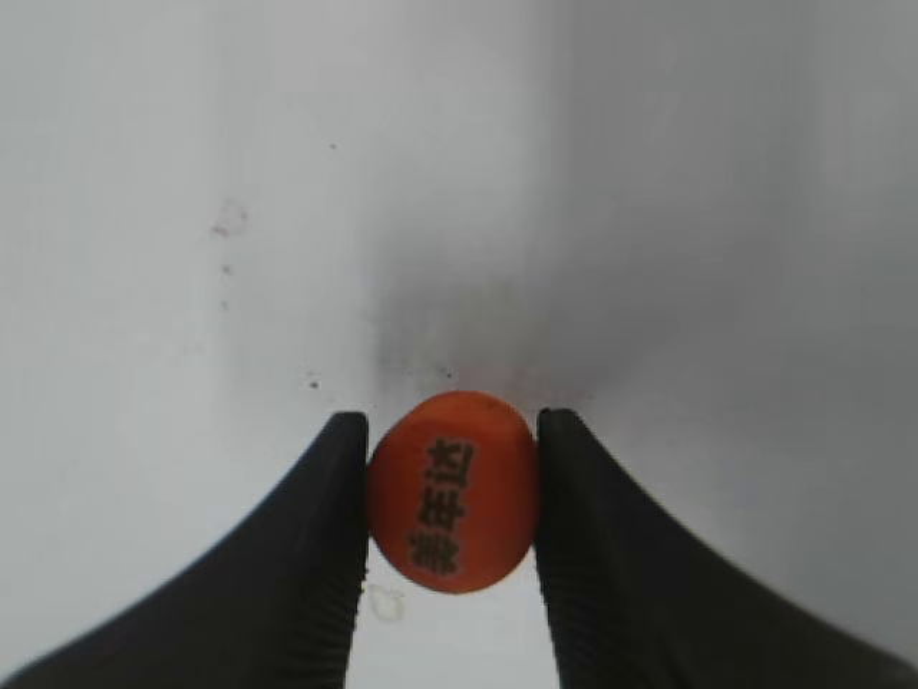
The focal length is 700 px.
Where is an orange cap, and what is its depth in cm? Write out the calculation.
Location: (452, 493)
Edges: (453, 391), (453, 593)
Span in the image = 593 - 391 = 202 px
Actual span ≈ 3.0 cm
Depth = focal length · actual span / span in the image = 700 · 3.0 / 202 = 10.4 cm
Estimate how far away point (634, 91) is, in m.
0.117
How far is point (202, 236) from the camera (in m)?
0.133
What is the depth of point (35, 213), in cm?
13.8
